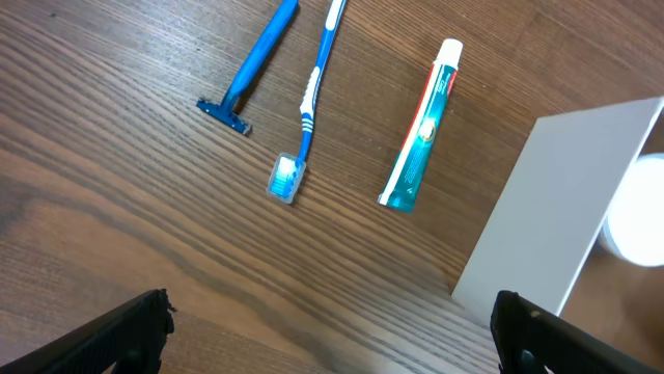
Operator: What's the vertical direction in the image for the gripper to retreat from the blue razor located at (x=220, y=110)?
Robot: Down.
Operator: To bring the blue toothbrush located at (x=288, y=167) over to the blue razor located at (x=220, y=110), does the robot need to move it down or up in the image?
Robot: Up.
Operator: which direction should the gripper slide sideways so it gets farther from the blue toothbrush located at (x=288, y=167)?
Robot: Right.
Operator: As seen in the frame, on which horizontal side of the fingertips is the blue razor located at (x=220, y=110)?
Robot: Left.
